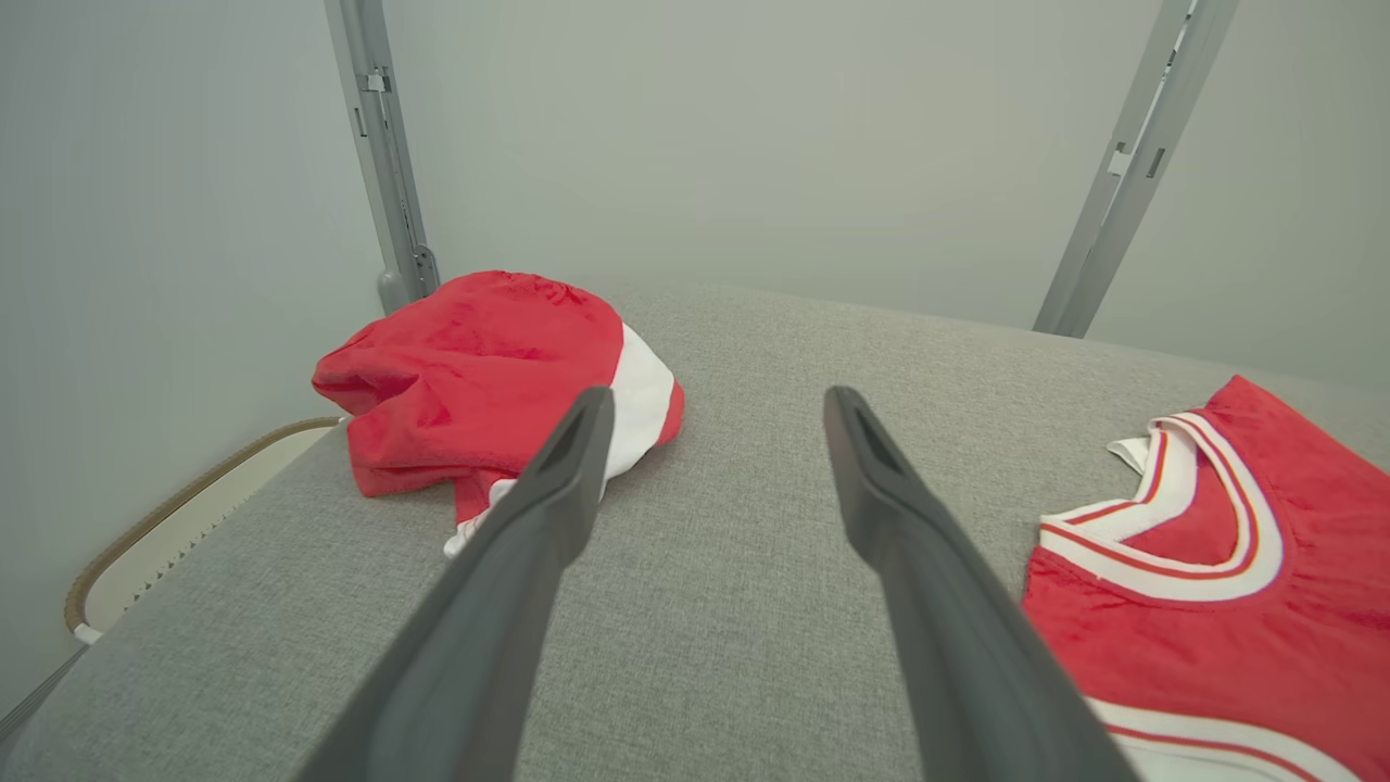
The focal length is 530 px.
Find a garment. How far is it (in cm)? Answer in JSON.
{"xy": [460, 376], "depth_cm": 27.2}
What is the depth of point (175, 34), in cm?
43.3
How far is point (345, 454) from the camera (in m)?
0.29
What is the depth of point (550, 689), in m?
0.19
